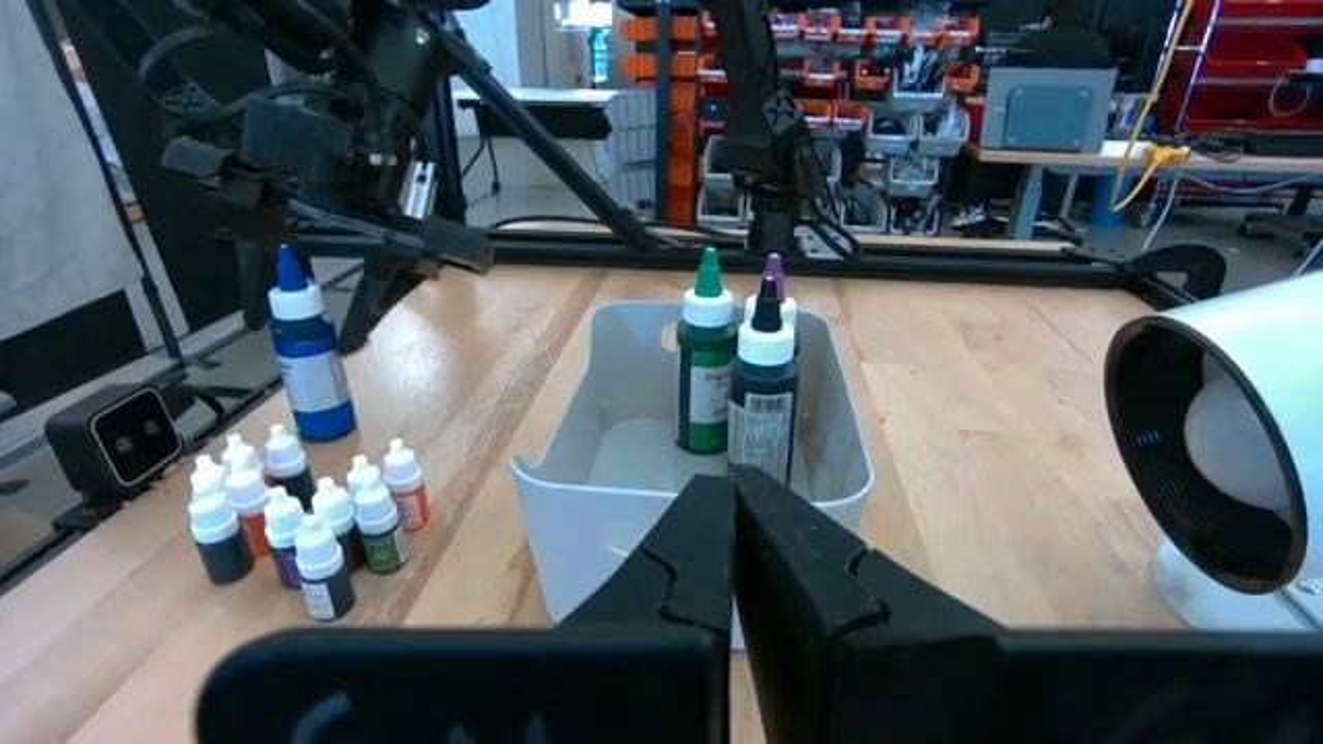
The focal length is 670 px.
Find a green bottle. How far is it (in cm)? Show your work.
Pixel: (705, 331)
Endpoints: (706, 249), (706, 453)
Size in the image = 453 - 249 = 204 px
Actual size: about 11.9 cm
Distance from the camera = focal length * actual size / size in the image = 670 * 11.9 / 204 = 39.1 cm
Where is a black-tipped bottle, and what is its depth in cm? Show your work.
Pixel: (765, 370)
Endpoints: (732, 378), (798, 382)
Size in the image = sqrt((798 - 732)^2 + (382 - 378)^2) = 66 px
Actual size: about 3.2 cm
Distance from the camera = focal length * actual size / size in the image = 670 * 3.2 / 66 = 32.5 cm
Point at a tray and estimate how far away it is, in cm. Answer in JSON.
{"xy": [600, 499], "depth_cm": 23.5}
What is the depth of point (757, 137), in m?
0.650
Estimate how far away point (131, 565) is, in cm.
31.6
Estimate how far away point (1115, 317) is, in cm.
61.5
